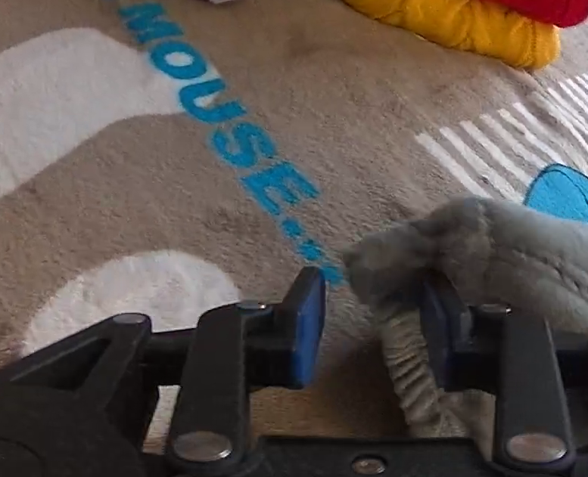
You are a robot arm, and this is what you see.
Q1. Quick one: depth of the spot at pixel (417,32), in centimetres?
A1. 38.4 centimetres.

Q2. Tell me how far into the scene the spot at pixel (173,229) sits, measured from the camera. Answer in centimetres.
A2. 22.1 centimetres.

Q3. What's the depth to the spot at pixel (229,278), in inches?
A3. 8.5 inches.

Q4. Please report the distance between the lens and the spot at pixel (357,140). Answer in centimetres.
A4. 28.8 centimetres.

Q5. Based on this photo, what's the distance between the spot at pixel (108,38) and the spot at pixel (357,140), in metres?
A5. 0.142 metres.

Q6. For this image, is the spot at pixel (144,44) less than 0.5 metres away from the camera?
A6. Yes.

